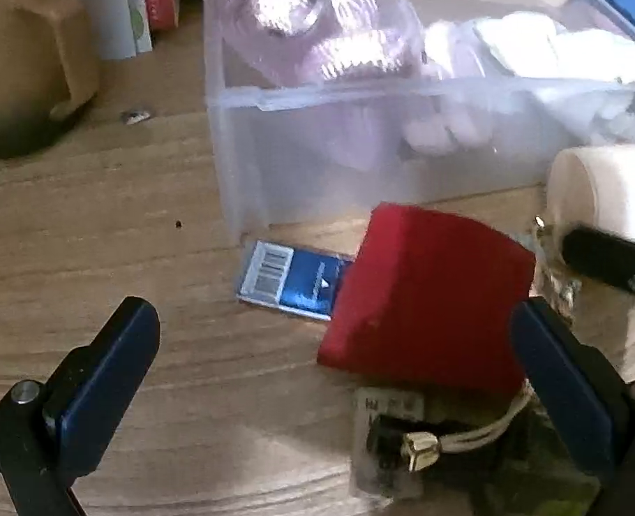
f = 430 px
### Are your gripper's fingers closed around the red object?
No, the fingers are open and apart.

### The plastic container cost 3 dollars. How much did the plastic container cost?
3 dollars

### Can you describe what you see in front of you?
A cluttered wooden surface holds a red object lying partly over a small blue packet with a barcode. Behind them is a translucent plastic container with shiny and white items inside. Other small things, including a cord with a metallic end, lie nearby.

### Please report the distance between the lens and the point at (68, 130). [centimeters]
Approx. 20.0 cm.

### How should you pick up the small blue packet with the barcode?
Gently, by its exposed end

### Depth reading at the desk at (195, 461), in centimeters?
Approx. 13.5 cm.

